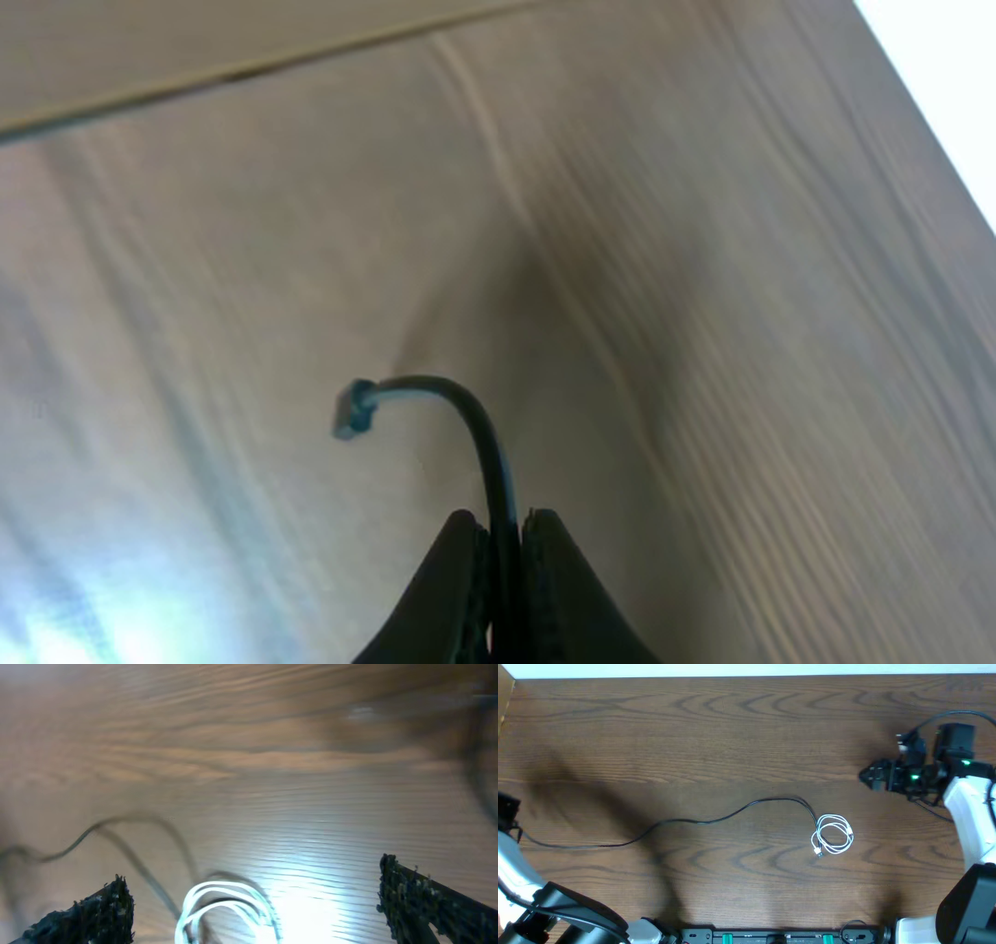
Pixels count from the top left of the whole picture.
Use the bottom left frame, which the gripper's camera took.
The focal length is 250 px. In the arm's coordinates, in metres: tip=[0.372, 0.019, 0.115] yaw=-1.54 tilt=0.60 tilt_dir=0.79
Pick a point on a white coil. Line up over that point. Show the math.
White coil: pixel (225, 905)
Going straight down, the gripper lands at: (311, 844)
Offset right in the picture ≈ -0.084 m
Offset up in the picture ≈ -0.067 m
Picture right, in the arm's axes = (cos(yaw), sin(yaw)) = (cos(-1.54), sin(-1.54)) = (0.031, -1.000)
Picture up, in the arm's axes = (-sin(yaw), cos(yaw)) = (1.000, 0.031)
Move = offset right * picture right + offset up * picture up = -0.084 * (0.031, -1.000) + (-0.067) * (1.000, 0.031) = (-0.070, 0.082) m
Goal = tip + move = (0.372, 0.019) + (-0.070, 0.082) = (0.302, 0.101) m
Length of the move = sqrt((-0.070)^2 + 0.082^2) = 0.108 m
Already lined up (within 0.02 m)? 0.108 >= 0.02, so no
